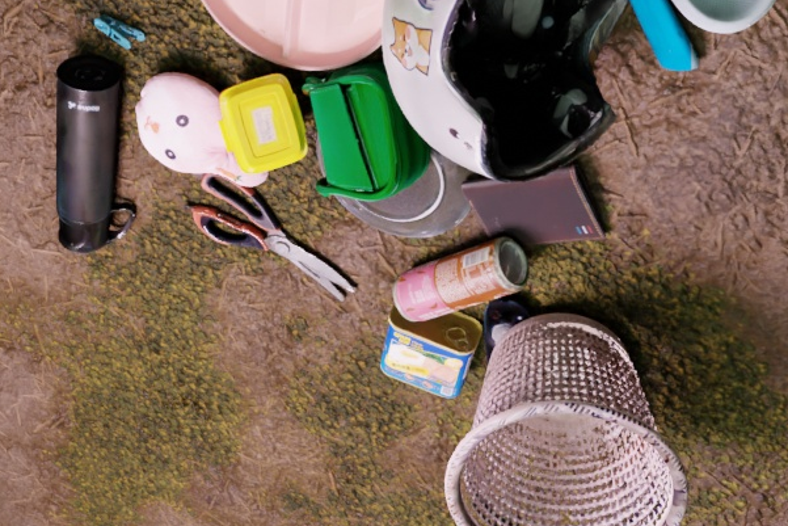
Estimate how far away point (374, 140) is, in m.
1.148
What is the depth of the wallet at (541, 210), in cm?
120.1
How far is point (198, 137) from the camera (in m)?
1.261
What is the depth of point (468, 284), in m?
1.226
